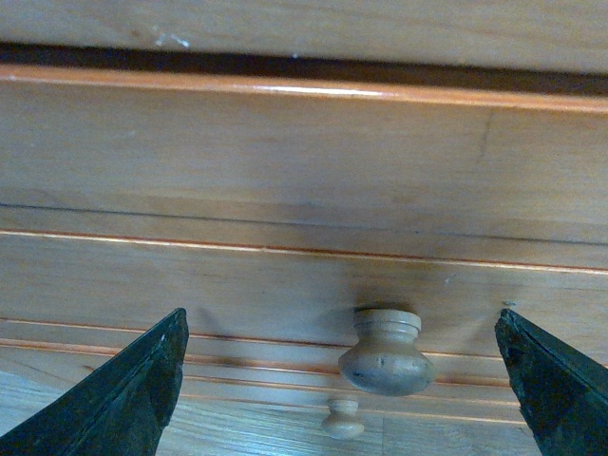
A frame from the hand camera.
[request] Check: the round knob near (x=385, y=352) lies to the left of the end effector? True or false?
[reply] false
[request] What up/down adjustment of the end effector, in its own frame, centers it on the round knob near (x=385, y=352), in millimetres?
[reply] It's 2 mm down.
